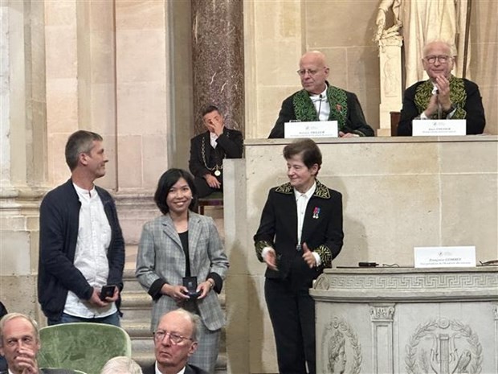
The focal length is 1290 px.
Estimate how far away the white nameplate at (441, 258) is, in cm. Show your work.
Endpoints: (413, 257), (475, 256)
True size ≈ 32.5 cm
Size in the image = sqrt((475 - 413)^2 + (257 - 256)^2) = 62 px
Distance = focal length * true size / size in the image = 1290 * 32.5 / 62 = 676.2 cm
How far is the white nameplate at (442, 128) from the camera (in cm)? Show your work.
Endpoints: (412, 127), (466, 127)
True size ≈ 35.0 cm
Size in the image = 466 - 412 = 54 px
Distance = focal length * true size / size in the image = 1290 * 35.0 / 54 = 836.1 cm
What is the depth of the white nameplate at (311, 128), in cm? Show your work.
Endpoints: (284, 130), (338, 129)
True size ≈ 34.4 cm
Size in the image = sqrt((338 - 284)^2 + (130 - 129)^2) = 54 px
Distance = focal length * true size / size in the image = 1290 * 34.4 / 54 = 821.8 cm
